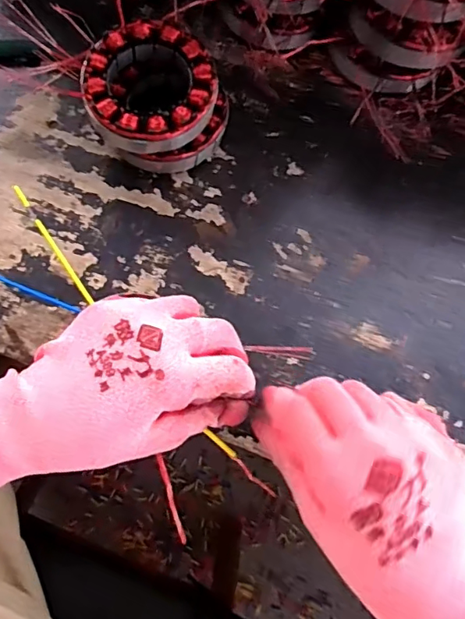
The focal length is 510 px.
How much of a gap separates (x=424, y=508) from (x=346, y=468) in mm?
34

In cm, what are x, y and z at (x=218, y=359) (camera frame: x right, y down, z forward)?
(-0.9, 2.4, 26.9)

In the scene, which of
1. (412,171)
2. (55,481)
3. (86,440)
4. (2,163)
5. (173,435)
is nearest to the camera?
(86,440)

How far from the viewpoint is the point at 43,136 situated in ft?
1.159

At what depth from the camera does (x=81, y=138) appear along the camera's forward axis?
35.8cm

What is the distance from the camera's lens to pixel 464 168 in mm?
400

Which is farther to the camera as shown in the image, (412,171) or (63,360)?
(412,171)

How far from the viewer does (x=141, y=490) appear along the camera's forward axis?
2.787 feet

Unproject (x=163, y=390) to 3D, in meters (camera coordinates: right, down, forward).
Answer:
(-0.035, 0.037, 0.251)

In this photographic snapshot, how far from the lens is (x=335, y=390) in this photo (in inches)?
10.65

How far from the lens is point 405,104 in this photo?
1.318 ft

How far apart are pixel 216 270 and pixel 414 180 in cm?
16.3

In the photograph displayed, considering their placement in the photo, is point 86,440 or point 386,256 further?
point 386,256

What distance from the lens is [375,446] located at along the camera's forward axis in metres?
0.246

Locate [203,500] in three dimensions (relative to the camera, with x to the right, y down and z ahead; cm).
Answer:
(-5.3, 29.2, 84.7)

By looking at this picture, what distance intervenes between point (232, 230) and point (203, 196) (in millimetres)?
33

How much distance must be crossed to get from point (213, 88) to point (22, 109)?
6.01 inches

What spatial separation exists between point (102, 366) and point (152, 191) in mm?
157

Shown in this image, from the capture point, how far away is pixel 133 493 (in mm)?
853

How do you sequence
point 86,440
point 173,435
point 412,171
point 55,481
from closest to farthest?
point 86,440 → point 173,435 → point 412,171 → point 55,481

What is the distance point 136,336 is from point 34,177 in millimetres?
167

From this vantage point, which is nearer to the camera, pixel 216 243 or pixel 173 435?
pixel 173 435

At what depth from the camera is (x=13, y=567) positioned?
0.435 meters
